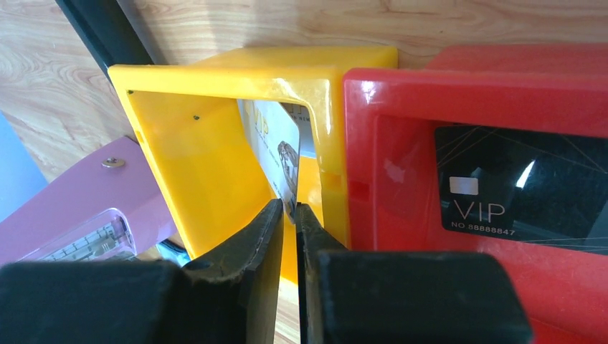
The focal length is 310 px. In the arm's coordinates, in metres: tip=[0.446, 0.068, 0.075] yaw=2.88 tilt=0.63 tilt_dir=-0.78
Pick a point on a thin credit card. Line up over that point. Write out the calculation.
Thin credit card: at (524, 178)
Spot straight below the gripper: (341, 155)
Gap right in the image ~ 0.087 m
Gap up in the image ~ 0.030 m, ignoring height (the point only appears below the landing spot because of the viewpoint)
Image right, in the arm's axes = (cos(yaw), sin(yaw)) = (cos(2.88), sin(2.88)) = (-0.966, 0.259)
Image up, in the arm's axes = (-sin(yaw), cos(yaw)) = (-0.259, -0.966)
Move = gap right * image right + gap up * image up = 0.087 * (-0.966, 0.259) + 0.030 * (-0.259, -0.966) = (-0.092, -0.006) m
Target = tip + move = (0.446, 0.068) + (-0.092, -0.006) = (0.354, 0.062) m
Length of the move = sqrt((-0.092)**2 + (-0.006)**2) = 0.092 m
Lined up before the move (within 0.02 m)? 0.092 >= 0.02, so no
